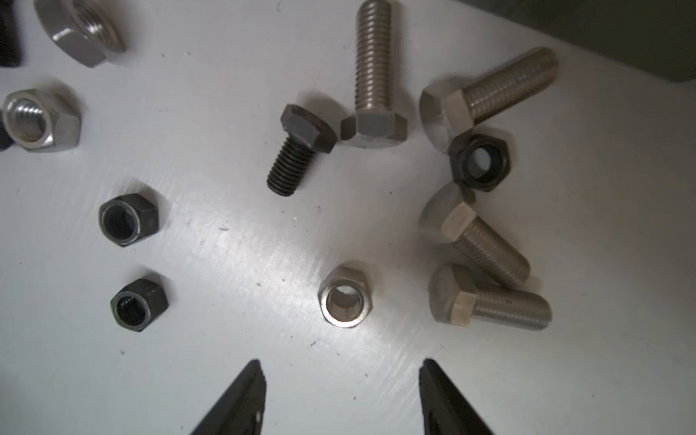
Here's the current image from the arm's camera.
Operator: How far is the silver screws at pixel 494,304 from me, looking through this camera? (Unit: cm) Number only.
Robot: 12.2
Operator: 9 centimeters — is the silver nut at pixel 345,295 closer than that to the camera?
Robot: nope
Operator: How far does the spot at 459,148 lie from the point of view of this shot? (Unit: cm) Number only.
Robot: 11.5
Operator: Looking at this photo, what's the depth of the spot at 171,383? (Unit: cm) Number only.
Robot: 14.9
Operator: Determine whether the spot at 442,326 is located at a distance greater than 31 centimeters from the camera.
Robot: nope
